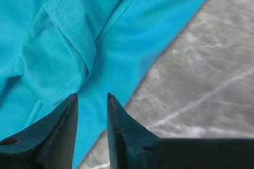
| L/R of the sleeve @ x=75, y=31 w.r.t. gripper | left |
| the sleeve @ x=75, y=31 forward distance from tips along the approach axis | 3 inches |
